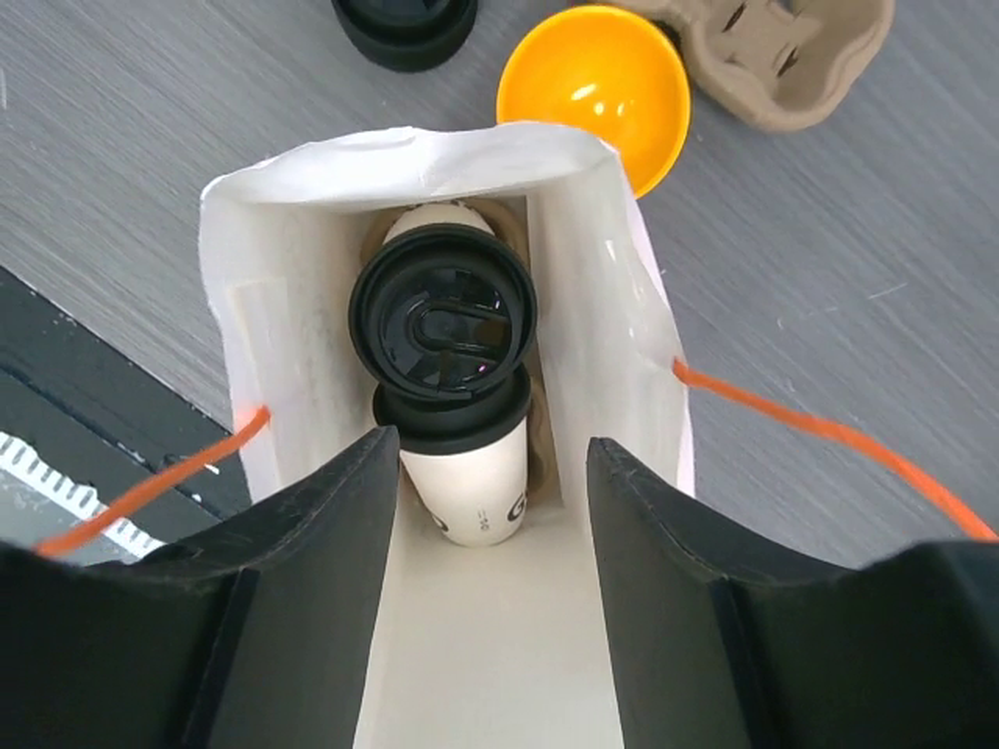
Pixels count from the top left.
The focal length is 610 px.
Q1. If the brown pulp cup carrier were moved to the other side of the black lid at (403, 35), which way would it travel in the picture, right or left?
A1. left

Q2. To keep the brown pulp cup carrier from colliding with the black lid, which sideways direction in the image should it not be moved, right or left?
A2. left

